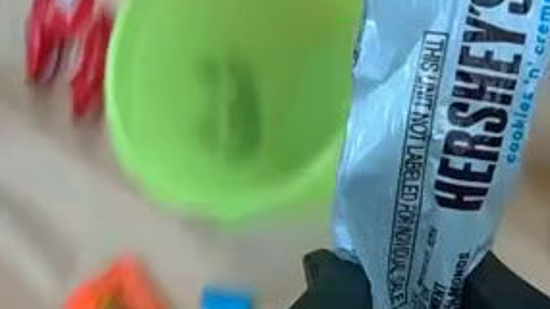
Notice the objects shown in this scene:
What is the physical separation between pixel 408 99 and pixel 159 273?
33.5 centimetres

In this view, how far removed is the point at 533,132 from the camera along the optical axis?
289 millimetres

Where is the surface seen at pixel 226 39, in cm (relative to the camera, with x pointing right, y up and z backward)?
(-2.4, 6.0, -33.8)

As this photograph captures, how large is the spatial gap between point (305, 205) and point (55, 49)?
0.34m

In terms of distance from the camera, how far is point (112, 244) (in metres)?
0.43

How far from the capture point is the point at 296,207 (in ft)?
0.76

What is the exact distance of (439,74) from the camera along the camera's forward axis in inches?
3.46

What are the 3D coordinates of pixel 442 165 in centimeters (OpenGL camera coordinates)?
(2.5, -0.2, -9.1)

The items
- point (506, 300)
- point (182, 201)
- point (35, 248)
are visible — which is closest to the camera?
point (506, 300)

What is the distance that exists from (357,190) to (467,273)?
2.1cm

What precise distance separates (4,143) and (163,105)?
0.27 metres

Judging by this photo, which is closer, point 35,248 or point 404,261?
point 404,261

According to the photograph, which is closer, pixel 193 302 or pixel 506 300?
pixel 506 300

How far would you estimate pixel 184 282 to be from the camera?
0.39 meters

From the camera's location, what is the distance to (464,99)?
0.09 metres

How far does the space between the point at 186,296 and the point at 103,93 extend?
0.559ft

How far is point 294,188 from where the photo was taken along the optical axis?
0.22m

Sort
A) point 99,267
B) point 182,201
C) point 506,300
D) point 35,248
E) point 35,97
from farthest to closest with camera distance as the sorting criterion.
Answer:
point 35,97 → point 35,248 → point 99,267 → point 182,201 → point 506,300

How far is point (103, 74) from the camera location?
47.3cm

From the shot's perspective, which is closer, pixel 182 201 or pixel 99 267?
pixel 182 201

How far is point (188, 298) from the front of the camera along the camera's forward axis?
384mm

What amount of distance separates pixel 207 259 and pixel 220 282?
18 millimetres

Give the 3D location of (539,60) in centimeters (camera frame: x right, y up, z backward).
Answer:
(3.7, 1.3, -8.4)
